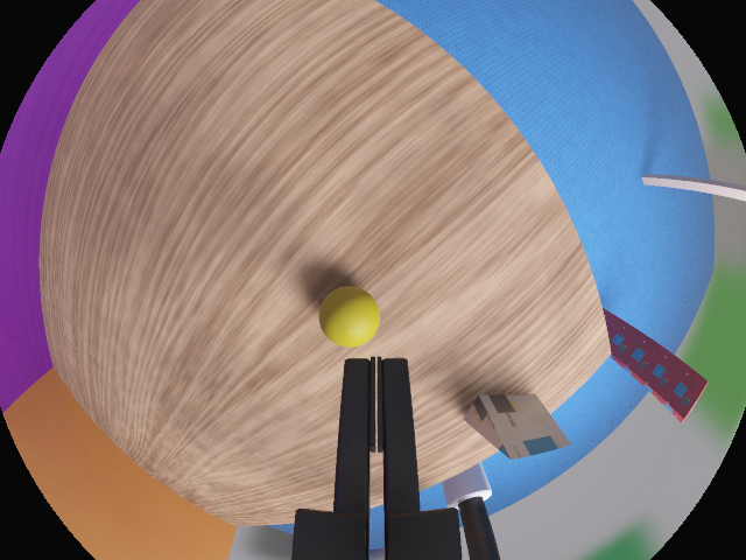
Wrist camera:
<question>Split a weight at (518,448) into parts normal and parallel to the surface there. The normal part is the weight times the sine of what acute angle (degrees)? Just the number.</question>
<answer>0</answer>
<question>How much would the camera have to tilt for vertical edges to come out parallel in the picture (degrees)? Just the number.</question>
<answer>72</answer>
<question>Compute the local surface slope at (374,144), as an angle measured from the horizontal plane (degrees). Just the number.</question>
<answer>0</answer>
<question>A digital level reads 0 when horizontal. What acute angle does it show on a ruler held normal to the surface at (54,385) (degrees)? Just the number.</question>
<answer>0</answer>
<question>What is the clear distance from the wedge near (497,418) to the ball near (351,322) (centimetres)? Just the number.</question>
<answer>14.9</answer>
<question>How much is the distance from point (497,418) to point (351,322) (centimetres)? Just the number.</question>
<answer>17.9</answer>
